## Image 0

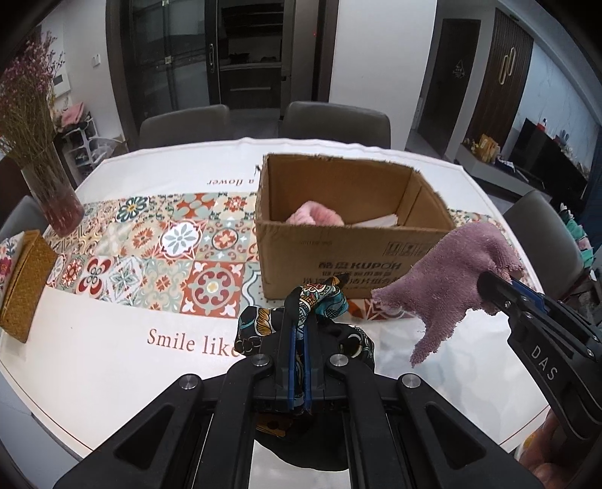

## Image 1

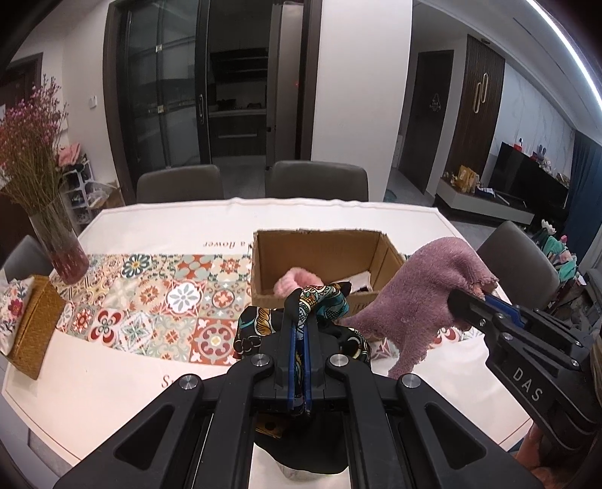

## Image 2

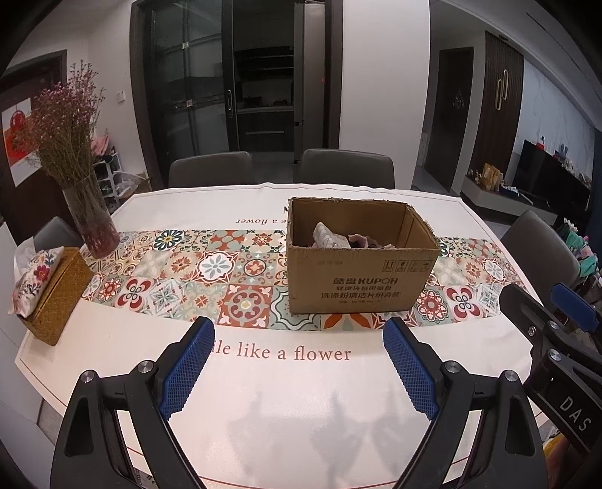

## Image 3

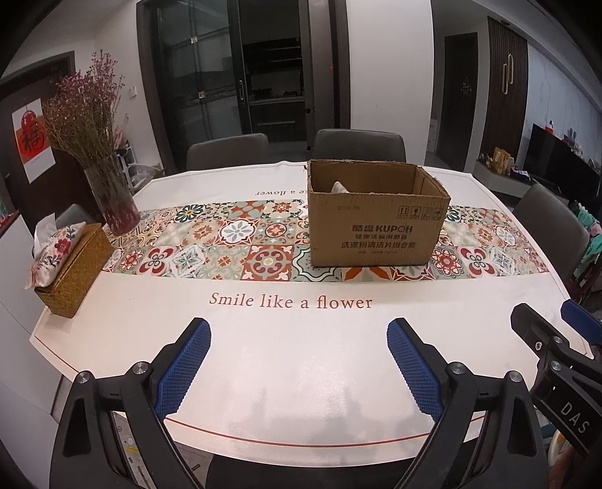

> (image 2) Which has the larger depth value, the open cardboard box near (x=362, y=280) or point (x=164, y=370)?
The open cardboard box near (x=362, y=280).
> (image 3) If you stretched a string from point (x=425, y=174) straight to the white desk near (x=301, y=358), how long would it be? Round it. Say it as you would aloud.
Forty centimetres.
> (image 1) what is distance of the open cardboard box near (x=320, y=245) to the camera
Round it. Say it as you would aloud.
Forty-two centimetres.
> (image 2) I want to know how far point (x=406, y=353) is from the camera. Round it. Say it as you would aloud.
Eight centimetres.
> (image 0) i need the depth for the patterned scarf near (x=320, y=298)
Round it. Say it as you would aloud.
Twelve centimetres.
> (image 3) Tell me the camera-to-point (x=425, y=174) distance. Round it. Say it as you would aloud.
Forty centimetres.
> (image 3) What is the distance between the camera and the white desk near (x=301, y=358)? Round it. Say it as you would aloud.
Thirty centimetres.
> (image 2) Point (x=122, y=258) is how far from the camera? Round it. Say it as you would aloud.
Fifty-two centimetres.
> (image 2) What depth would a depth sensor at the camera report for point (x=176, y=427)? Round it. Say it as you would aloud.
Twenty-two centimetres.
